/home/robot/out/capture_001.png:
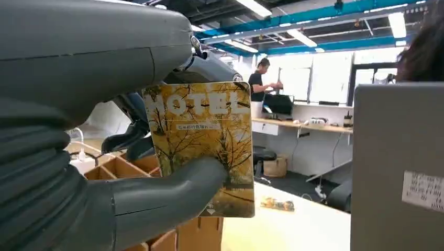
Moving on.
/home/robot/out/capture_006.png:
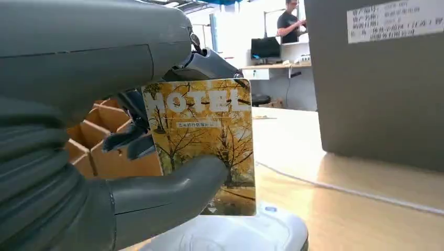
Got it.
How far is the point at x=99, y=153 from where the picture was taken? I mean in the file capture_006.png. 17.3 cm
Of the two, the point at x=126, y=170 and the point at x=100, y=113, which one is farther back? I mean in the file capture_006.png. the point at x=100, y=113
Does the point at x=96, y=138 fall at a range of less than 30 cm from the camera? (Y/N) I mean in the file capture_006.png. Y
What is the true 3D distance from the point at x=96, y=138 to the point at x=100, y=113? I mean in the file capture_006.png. 4.8 cm
